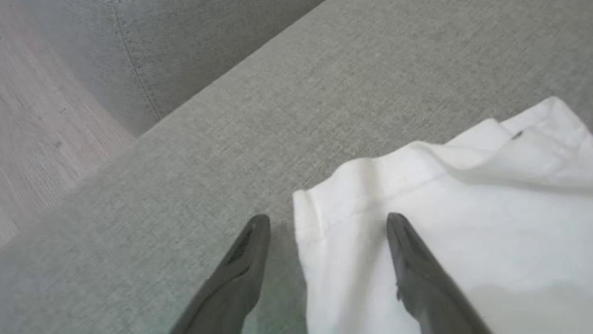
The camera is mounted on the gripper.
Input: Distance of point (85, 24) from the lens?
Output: It's about 22.8 centimeters away.
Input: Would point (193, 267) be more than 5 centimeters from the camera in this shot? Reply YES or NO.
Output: YES
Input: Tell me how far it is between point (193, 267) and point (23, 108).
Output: ~68.4 centimeters
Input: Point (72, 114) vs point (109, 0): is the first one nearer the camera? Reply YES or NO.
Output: NO
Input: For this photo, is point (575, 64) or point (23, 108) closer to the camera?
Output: Point (575, 64) is the nearer one.
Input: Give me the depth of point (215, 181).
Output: I'd estimate 12.1 centimeters.
